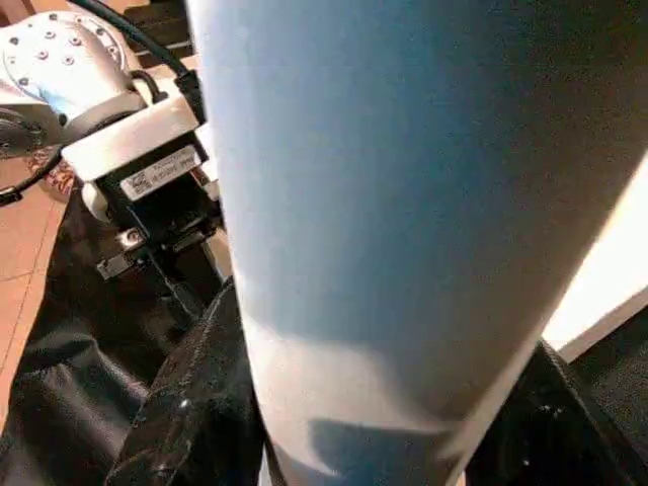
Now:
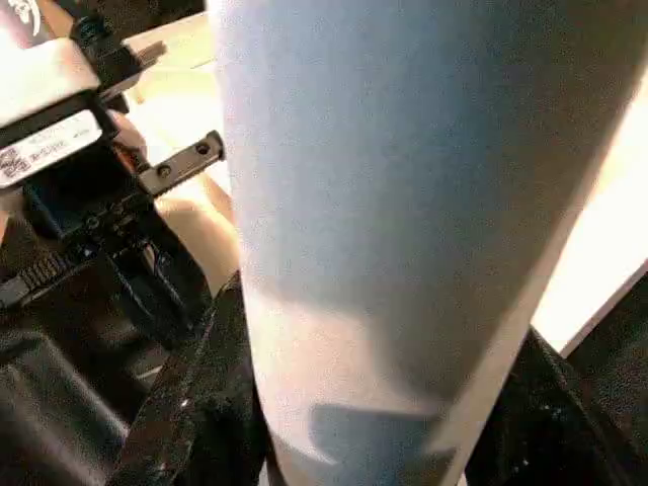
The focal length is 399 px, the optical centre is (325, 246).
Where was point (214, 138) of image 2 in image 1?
hidden
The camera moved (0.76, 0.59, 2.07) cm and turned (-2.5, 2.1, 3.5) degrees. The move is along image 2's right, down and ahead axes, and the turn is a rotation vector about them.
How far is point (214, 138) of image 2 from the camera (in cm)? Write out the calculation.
Match in image 1: hidden, so can't triangulate
Estimated depth ≈ 23.6 cm
